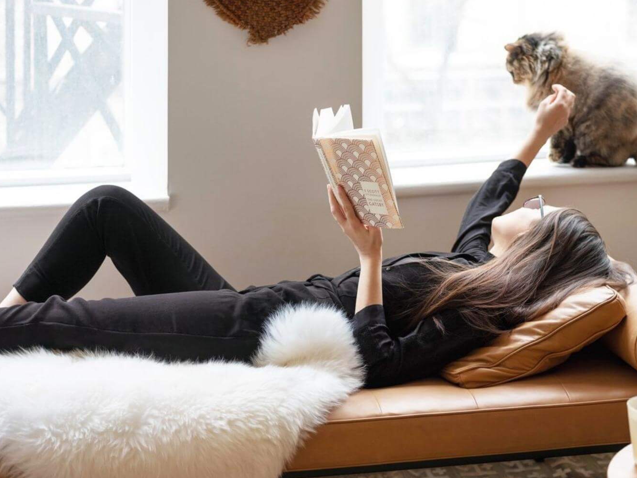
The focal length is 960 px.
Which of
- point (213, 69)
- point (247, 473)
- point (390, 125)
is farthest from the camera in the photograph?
point (390, 125)

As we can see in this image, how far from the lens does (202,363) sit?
2087 mm

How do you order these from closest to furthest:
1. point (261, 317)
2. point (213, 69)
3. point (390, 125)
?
point (261, 317)
point (213, 69)
point (390, 125)

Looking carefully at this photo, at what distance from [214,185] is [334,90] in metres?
0.44

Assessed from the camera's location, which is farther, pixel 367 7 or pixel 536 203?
pixel 367 7

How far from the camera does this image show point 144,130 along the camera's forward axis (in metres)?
2.97

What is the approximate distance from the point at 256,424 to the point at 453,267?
0.68 meters

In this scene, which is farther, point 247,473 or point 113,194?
point 113,194

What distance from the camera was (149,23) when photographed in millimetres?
2886

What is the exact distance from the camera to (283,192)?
111 inches

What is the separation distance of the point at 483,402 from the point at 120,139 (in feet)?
5.30

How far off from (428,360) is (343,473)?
1.07ft

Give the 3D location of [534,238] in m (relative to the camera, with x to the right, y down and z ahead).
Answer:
(0.50, 0.00, 2.18)

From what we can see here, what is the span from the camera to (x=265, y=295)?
2.22 m

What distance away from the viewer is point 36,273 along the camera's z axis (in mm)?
2372

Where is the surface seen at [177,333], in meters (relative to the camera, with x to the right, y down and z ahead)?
(-0.31, 0.21, 2.14)

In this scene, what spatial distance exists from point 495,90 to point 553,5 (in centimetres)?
34

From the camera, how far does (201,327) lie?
2.15 metres

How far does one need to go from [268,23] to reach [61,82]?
0.76 m

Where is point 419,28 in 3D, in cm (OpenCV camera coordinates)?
(33, -69, 316)

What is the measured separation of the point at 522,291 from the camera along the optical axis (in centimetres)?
215

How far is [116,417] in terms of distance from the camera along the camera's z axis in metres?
1.84

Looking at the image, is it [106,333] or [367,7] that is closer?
[106,333]
